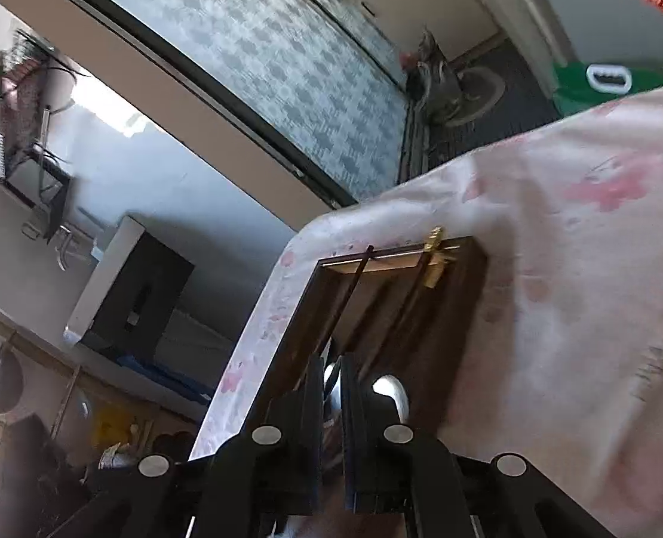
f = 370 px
<question>What is the distance between the camera and the tray near (x=380, y=259) (inches)? Answer in JSON.</question>
<answer>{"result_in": 12.3}</answer>
<question>Depth estimate for pixel (x=378, y=121), please. In inches, please. Answer in JSON.</question>
<answer>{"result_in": 52.5}</answer>
<question>how far is the tray near (x=380, y=259) from pixel (x=378, y=121) in real life
In inches, please. Answer in JSON.</question>
<answer>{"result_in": 46.2}</answer>
<question>From where this photo was taken, how far away is pixel (x=116, y=188) (inches)? Answer in JSON.</question>
<answer>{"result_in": 31.9}</answer>
